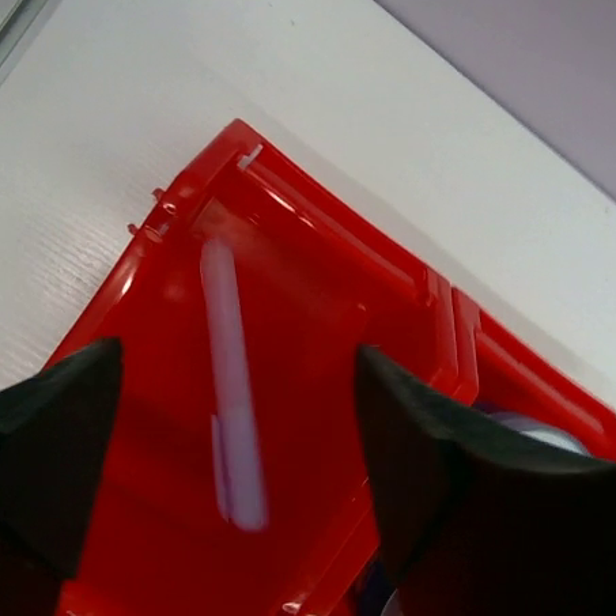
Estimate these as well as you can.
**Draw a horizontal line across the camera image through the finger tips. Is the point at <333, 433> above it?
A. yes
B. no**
B. no

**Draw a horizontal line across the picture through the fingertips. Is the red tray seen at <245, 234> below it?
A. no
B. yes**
A. no

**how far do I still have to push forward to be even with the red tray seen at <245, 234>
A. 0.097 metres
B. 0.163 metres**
A. 0.097 metres

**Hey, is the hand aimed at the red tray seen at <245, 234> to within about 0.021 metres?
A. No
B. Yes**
A. No

